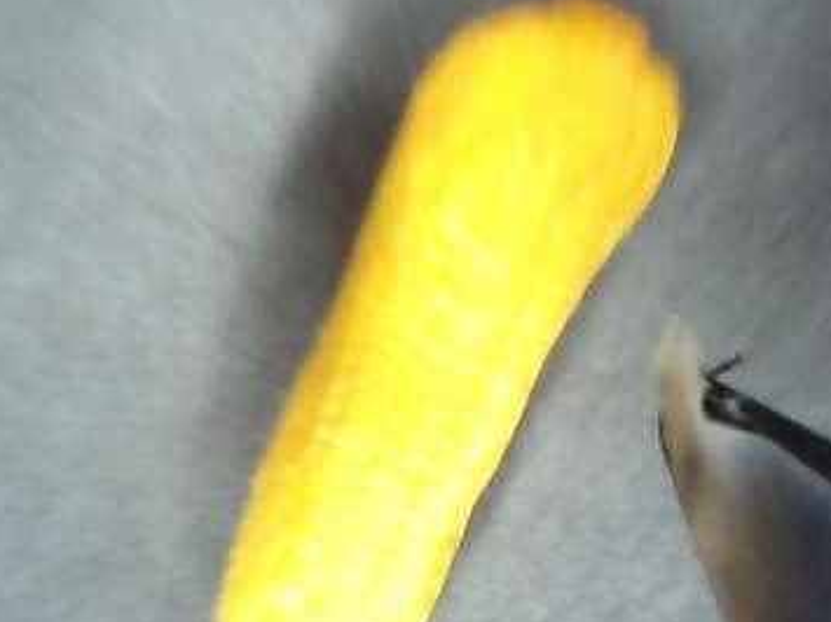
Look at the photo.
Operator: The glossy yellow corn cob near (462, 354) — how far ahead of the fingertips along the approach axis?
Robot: About 0.7in
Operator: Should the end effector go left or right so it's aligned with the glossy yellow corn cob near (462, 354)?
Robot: Right
